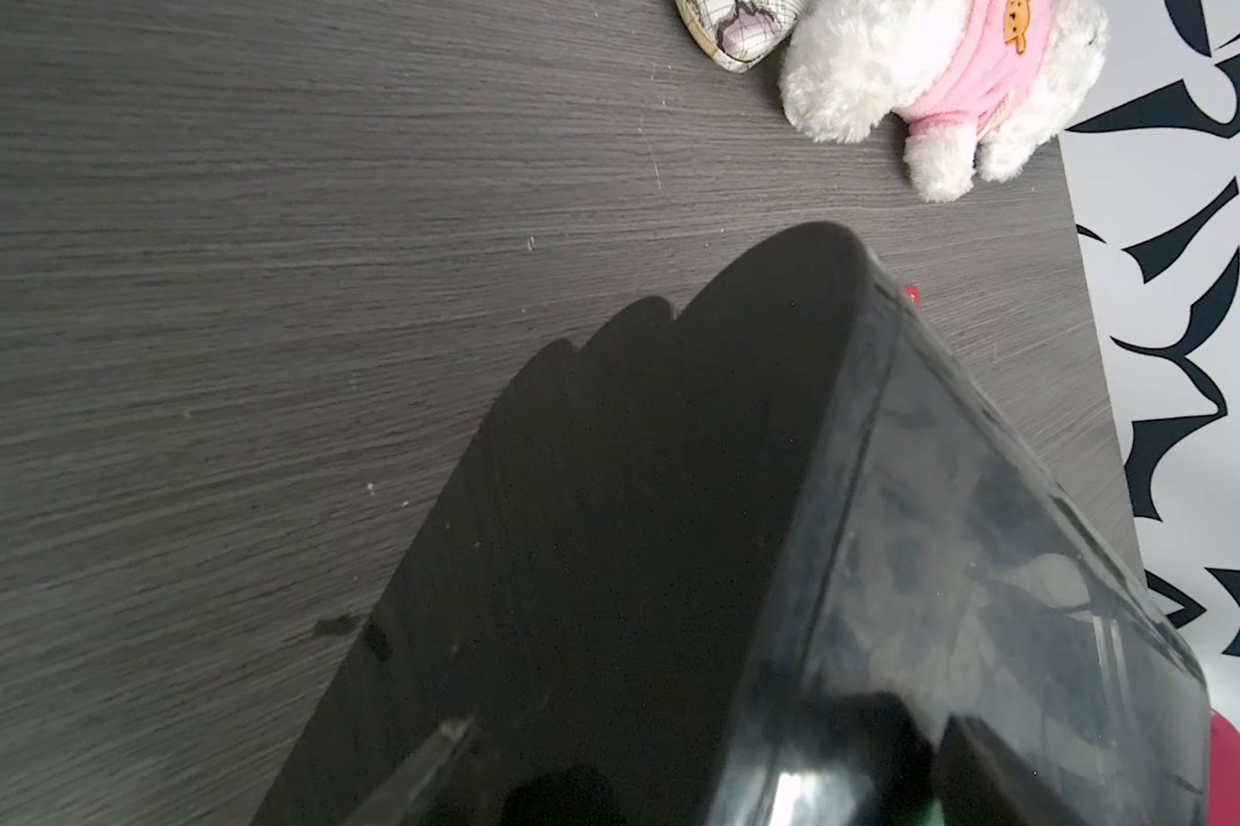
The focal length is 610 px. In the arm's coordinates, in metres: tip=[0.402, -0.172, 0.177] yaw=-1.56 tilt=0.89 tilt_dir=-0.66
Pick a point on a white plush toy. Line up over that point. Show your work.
White plush toy: at (943, 36)
Spot straight below the gripper: (700, 757)
Error right in the image ≈ 0.254 m
Error up in the image ≈ 0.314 m
Image right, in the arm's axes = (cos(yaw), sin(yaw)) = (cos(-1.56), sin(-1.56)) = (0.011, -1.000)
Image up, in the arm's axes = (-sin(yaw), cos(yaw)) = (1.000, 0.011)
Move = error right × image right + error up × image up = 0.254 × (0.011, -1.000) + 0.314 × (1.000, 0.011) = (0.317, -0.251) m
New position = tip + move = (0.402, -0.172) + (0.317, -0.251) = (0.719, -0.423) m
Distance to move = √(0.317² + (-0.251)²) = 0.404 m
Lined up before moving (within 0.02 m)? 0.404 ≥ 0.02, so no
